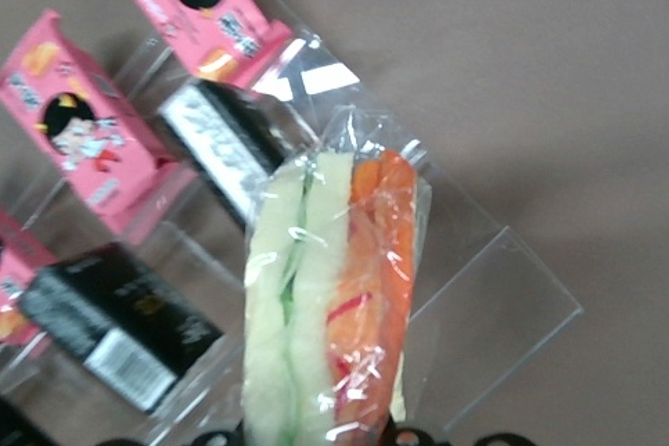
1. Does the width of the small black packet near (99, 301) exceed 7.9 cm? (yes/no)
No
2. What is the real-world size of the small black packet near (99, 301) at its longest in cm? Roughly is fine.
7 cm
